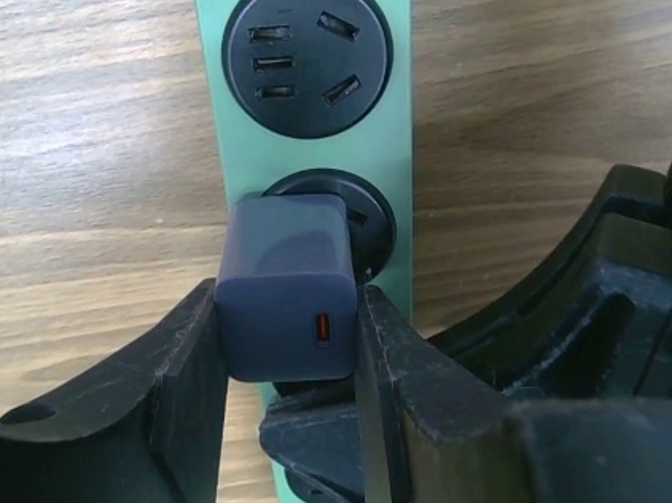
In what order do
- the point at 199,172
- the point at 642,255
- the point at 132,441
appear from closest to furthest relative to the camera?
the point at 132,441 → the point at 642,255 → the point at 199,172

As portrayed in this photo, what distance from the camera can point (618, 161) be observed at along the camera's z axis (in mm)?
187

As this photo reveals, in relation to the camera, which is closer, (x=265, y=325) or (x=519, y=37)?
(x=265, y=325)

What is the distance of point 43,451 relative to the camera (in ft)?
0.158

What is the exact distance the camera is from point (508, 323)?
0.134 metres

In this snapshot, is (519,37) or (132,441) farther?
(519,37)

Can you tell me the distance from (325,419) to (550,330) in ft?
0.266

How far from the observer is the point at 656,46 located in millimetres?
170

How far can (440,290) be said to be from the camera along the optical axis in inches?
8.16

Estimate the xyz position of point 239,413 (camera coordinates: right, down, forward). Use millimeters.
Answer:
(-35, 59, 229)

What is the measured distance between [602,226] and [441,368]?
0.038 metres

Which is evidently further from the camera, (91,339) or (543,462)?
(91,339)

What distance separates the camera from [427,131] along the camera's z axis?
0.581ft

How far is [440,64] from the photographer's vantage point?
167mm

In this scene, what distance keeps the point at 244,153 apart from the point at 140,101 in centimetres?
4.1

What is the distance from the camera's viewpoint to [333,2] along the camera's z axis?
0.126 m

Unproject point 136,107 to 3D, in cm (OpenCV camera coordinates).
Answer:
(-5.4, -3.9, 16.6)

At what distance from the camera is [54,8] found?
151mm

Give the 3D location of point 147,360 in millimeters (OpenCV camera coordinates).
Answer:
(-29, 17, 95)

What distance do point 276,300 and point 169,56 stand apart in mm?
77

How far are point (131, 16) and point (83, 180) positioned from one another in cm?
4.9

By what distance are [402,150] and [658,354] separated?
0.239ft

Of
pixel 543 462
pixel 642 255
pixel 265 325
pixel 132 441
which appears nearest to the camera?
pixel 543 462
